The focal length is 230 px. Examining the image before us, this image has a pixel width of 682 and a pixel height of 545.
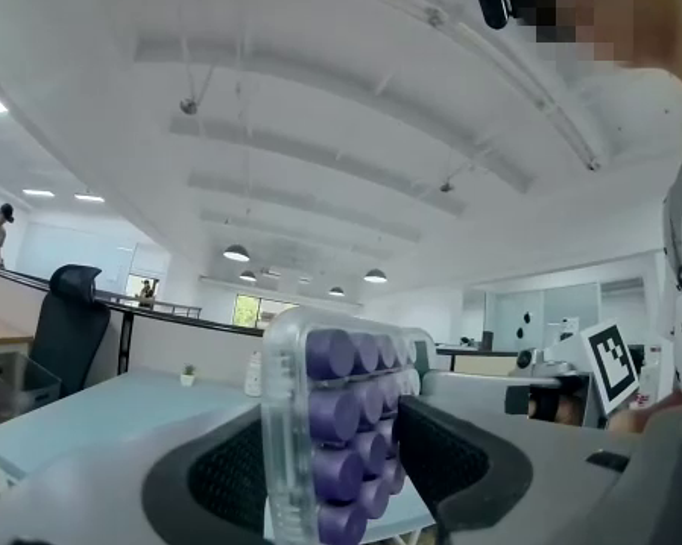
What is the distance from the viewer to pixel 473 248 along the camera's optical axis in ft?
13.61

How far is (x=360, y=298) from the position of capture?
6.63 meters

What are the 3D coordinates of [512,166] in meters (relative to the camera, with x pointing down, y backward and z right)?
(-1.597, -2.799, 2.516)

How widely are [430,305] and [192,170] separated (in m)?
5.68

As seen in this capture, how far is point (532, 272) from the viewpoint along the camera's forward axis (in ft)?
9.64

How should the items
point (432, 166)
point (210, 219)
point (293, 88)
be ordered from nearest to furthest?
point (293, 88)
point (432, 166)
point (210, 219)

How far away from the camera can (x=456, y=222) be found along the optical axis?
14.843ft

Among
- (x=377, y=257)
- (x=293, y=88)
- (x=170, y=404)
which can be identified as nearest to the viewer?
(x=170, y=404)

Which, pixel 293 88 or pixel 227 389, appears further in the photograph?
pixel 293 88

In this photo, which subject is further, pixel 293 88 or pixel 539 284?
pixel 539 284

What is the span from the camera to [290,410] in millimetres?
64

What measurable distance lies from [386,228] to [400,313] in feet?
7.08

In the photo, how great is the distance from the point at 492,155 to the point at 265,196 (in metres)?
3.97

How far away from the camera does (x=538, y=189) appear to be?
115.10 inches

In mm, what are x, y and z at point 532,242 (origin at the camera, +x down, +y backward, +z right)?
(-523, -3053, 3033)

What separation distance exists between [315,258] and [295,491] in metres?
6.36

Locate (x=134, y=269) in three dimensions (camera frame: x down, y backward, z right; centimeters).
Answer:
(-13.4, -399.6, -450.5)

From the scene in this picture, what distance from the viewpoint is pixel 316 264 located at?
6577 mm

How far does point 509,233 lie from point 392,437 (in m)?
4.55

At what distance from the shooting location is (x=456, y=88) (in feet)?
6.43

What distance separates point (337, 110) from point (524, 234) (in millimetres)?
3403

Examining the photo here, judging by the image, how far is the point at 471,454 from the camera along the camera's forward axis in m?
0.05

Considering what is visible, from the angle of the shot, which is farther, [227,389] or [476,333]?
[476,333]
